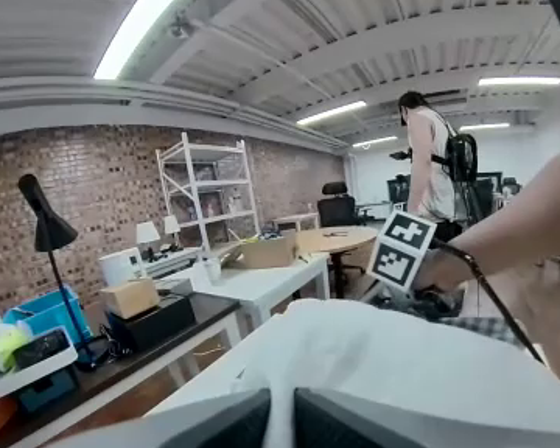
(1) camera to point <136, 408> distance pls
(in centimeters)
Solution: Approximately 108.8 centimeters.
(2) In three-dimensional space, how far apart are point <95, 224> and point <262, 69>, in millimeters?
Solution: That's roughly 2895 millimeters.
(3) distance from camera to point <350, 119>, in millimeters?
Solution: 5207 millimeters.
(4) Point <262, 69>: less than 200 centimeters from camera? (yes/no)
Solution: no
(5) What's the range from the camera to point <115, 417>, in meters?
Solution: Point <115, 417> sits about 0.993 meters away.
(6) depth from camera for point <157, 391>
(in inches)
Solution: Maybe 49.4 inches.
